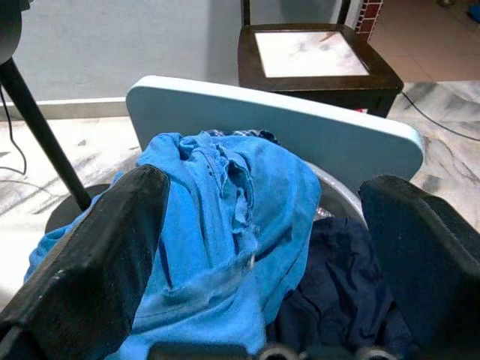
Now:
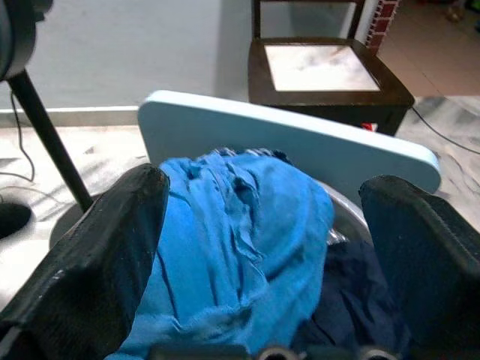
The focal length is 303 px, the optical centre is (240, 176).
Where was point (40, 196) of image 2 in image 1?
[33, 190]
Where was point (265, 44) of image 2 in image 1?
[255, 31]
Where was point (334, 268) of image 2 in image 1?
[319, 242]
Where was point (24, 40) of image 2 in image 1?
[10, 30]
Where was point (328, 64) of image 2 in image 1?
[318, 50]
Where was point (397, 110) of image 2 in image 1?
[386, 94]
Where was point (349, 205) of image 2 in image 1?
[335, 184]
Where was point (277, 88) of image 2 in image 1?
[267, 75]
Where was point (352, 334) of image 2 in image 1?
[336, 301]
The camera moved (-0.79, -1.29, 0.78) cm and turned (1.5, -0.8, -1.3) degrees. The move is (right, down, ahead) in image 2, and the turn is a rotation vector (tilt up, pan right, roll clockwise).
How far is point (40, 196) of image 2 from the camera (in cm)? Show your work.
Match in image 1: (33, 190)
Lens distortion: small
Corrected for the turn = (33, 190) rotated by (-1.5, 0.8, 1.3) degrees = (39, 193)
Disparity in y = 193 - 196 = -3 px, too small to triangulate
Depth by eye ≈ 107.0 cm
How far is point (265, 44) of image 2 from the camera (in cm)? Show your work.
Match in image 1: (255, 31)
Lens distortion: small
Corrected for the turn = (255, 31) rotated by (-1.5, 0.8, 1.3) degrees = (262, 41)
Disparity in x = 262 - 265 = -3 px, too small to triangulate
Depth by eye ≈ 95.9 cm
